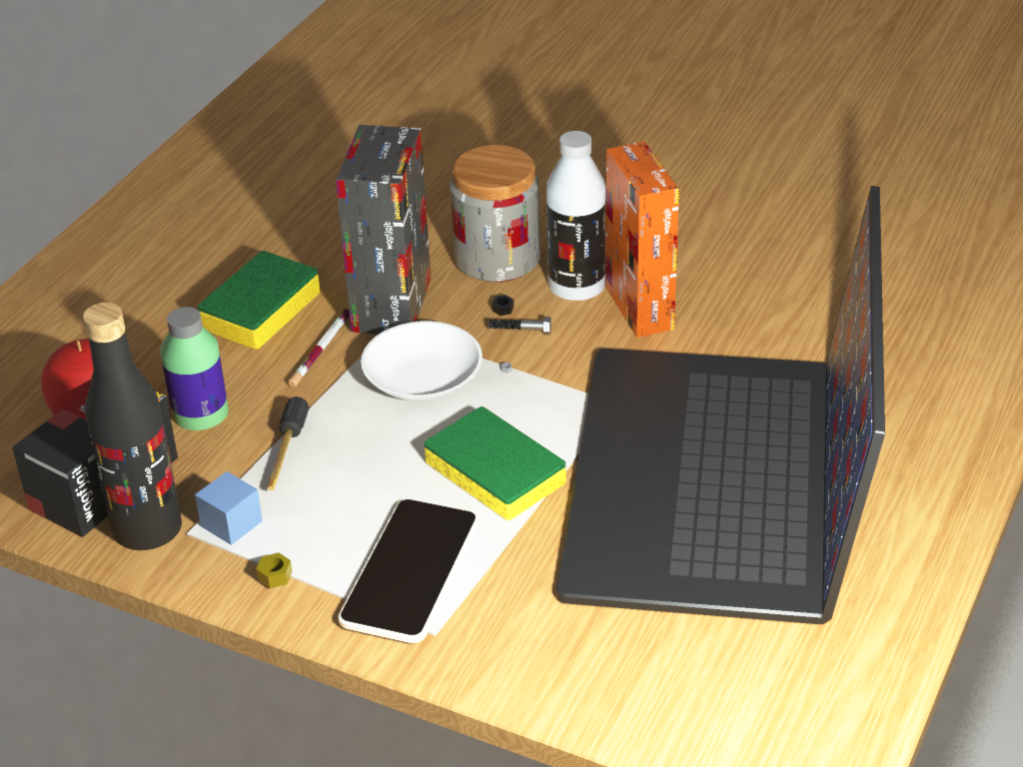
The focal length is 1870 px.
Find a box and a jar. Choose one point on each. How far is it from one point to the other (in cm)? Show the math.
Box: at (641, 238), depth ≈ 172.5 cm
Jar: at (496, 213), depth ≈ 181.5 cm
Offset in the image plane ≈ 13.9 cm
Depth offset = 181.5 − 172.5 = 9.0 cm
Total distance = √(offset in the image plane² + depth offset²) = √(13.9² + 9.0²) = 16.6 cm
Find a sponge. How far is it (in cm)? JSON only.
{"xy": [259, 299], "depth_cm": 181.4}
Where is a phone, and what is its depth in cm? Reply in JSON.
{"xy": [409, 570], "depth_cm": 154.9}
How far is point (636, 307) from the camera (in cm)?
177.6
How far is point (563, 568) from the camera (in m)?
1.544
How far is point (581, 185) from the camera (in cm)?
177.0
